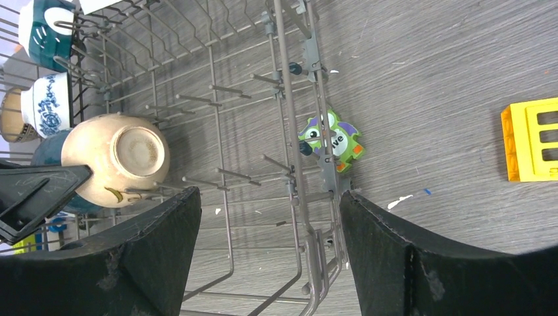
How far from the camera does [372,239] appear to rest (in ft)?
0.336

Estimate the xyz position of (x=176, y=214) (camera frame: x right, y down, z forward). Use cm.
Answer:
(-3.9, 2.1, 11.2)

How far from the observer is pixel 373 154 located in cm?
30.8

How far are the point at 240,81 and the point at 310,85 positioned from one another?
4.16 inches

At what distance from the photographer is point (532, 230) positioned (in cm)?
24.5

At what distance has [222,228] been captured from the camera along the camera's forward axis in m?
0.392

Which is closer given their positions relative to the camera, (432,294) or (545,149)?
(432,294)

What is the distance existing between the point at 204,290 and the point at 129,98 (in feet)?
1.125

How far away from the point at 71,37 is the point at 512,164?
1.912 feet

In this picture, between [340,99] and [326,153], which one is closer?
[326,153]

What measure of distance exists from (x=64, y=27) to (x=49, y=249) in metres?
0.404

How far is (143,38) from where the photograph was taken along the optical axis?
484 mm

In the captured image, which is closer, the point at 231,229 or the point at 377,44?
the point at 377,44

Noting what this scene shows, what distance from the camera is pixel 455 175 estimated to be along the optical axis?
27.3 centimetres

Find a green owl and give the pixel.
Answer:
[332, 140]

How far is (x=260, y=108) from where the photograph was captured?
1.235 feet

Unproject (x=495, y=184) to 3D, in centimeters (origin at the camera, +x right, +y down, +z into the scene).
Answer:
(20.2, 2.1, 25.8)

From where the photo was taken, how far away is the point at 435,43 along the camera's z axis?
0.941ft
